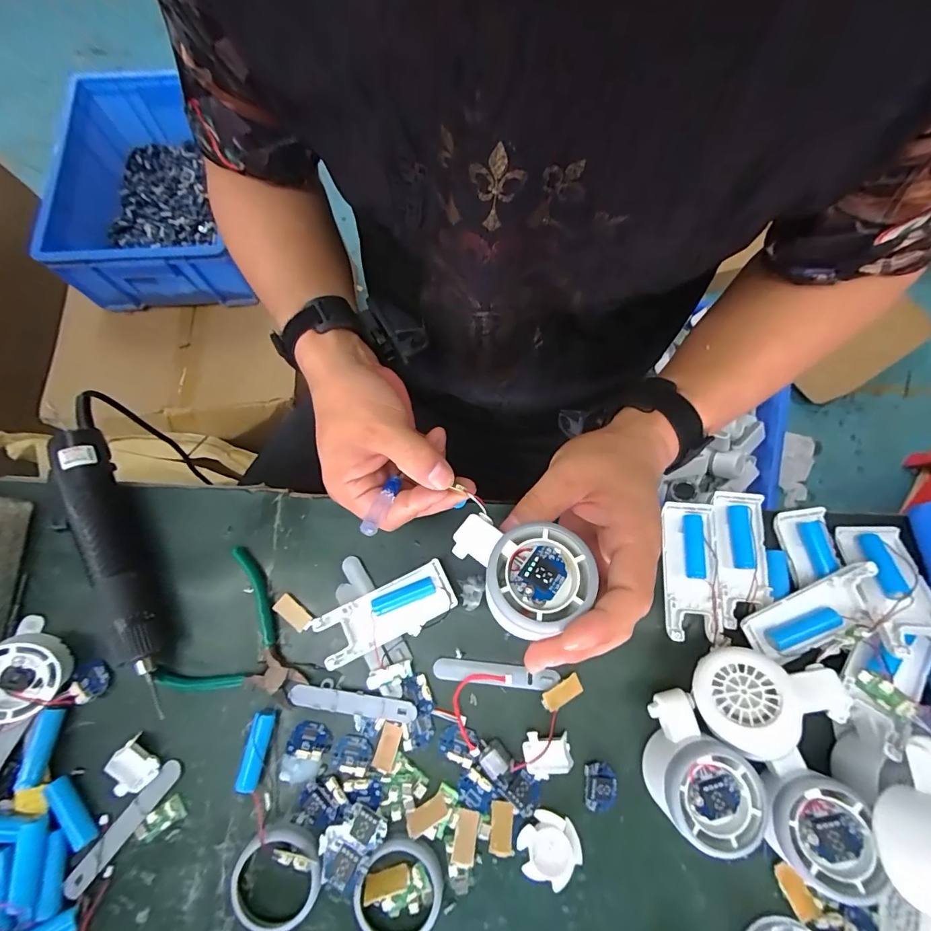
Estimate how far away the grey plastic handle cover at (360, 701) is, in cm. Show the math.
Edges: (286, 693), (417, 714)
Actual span across the view ≈ 9.8 cm
Span in the image = √((417 − 286)² + (714 − 693)²) = 133 px
Focal length ≈ 430 px
Distance from the camera = focal length × actual span / span in the image = 430 × 9.8 / 133 = 31.7 cm
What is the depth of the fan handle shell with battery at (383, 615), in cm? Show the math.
Edges: (324, 663), (456, 597)
Actual span across the view ≈ 11.4 cm
Span in the image = √((456 − 324)² + (663 − 597)²) = 148 px
Distance from the camera = focal length × actual span / span in the image = 430 × 11.4 / 148 = 33.1 cm
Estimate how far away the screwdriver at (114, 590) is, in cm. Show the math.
Edges: (57, 432), (163, 719)
Actual span across the view ≈ 23.9 cm
Span in the image = √((163 − 57)² + (719 − 432)²) = 306 px
Distance from the camera = focal length × actual span / span in the image = 430 × 23.9 / 306 = 33.6 cm
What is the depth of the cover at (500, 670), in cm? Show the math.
Edges: (432, 667), (558, 681)
Actual span across the view ≈ 9.6 cm
Span in the image = √((558 − 432)² + (681 − 667)²) = 127 px
Distance from the camera = focal length × actual span / span in the image = 430 × 9.6 / 127 = 32.5 cm
